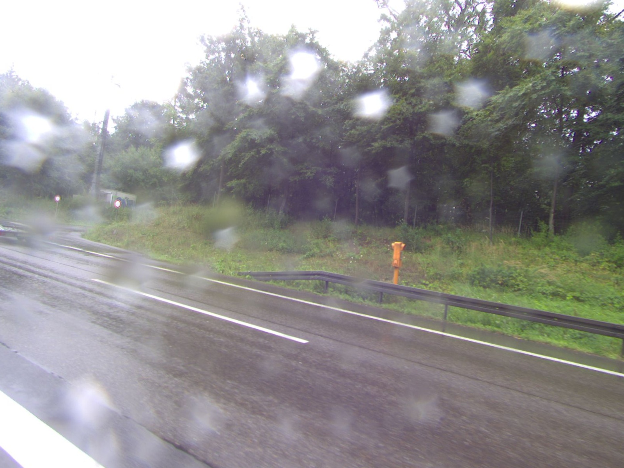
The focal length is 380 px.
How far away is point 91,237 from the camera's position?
24062mm

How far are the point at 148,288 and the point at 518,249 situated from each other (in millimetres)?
12837

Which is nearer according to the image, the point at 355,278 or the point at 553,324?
the point at 553,324

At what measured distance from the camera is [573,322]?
29.4 ft

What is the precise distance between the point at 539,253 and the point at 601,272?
2.05m

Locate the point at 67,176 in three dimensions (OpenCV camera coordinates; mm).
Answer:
(-33212, -7511, 53682)

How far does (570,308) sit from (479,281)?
2749 millimetres

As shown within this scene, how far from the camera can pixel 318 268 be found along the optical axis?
15613mm

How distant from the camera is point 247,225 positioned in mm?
21216

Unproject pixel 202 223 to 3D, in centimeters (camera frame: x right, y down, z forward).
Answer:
(-648, -61, 2310)

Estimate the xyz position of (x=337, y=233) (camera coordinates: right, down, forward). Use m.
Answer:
(1.36, -0.01, 20.17)

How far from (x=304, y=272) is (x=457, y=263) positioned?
5.88 metres

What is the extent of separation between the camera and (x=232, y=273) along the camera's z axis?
15.2m

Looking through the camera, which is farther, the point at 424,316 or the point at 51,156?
the point at 51,156

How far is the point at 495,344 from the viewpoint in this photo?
33.5ft

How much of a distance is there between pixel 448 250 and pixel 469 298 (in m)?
5.94

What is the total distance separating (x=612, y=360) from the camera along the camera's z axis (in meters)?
8.09

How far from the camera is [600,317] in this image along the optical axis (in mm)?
10145

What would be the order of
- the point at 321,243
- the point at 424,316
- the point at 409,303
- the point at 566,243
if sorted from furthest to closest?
the point at 321,243 → the point at 566,243 → the point at 409,303 → the point at 424,316

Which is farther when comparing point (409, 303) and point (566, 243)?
point (566, 243)

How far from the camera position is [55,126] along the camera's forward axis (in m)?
45.1

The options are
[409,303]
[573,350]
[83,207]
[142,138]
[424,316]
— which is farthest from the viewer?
[142,138]

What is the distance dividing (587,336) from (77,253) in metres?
17.1
